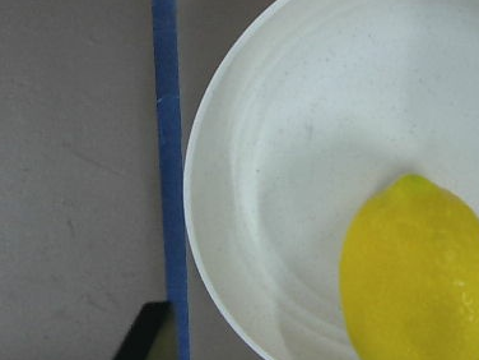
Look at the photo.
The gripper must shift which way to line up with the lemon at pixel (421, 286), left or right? right
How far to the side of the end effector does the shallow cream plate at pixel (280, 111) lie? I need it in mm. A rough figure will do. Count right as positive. -24
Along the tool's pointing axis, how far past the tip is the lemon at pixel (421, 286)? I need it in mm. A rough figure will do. 52
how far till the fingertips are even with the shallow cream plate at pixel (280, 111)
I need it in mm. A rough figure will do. 99
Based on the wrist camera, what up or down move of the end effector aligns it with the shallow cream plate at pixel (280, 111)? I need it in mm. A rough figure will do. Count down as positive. -41
